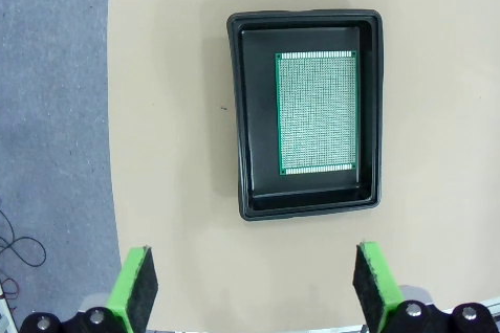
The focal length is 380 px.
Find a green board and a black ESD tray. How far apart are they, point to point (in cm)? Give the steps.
Green board: pixel (316, 82), depth ~ 35.2 cm
Black ESD tray: pixel (269, 195), depth ~ 37.5 cm
Offset in the image plane ~ 11.8 cm
Depth offset = 37.5 - 35.2 = 2.3 cm
Distance = sqrt(offset in the image plane**2 + depth offset**2) = sqrt(11.8**2 + 2.3**2) = 12.0 cm
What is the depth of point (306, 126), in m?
0.362
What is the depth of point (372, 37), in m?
0.318
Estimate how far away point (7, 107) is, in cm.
115.3
